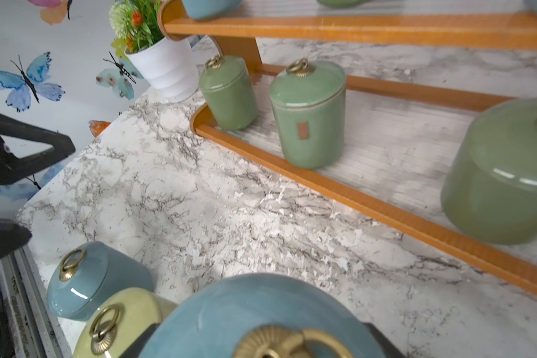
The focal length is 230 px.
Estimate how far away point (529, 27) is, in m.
0.113
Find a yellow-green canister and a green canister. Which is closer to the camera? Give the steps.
Yellow-green canister: pixel (307, 90), depth ≈ 22.4 cm
Green canister: pixel (514, 190), depth ≈ 14.9 cm
Comparison: 14.9 < 22.4
Answer: green canister
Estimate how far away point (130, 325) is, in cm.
17.5
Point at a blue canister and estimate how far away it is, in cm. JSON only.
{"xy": [96, 271], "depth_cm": 23.4}
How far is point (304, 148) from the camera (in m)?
0.260
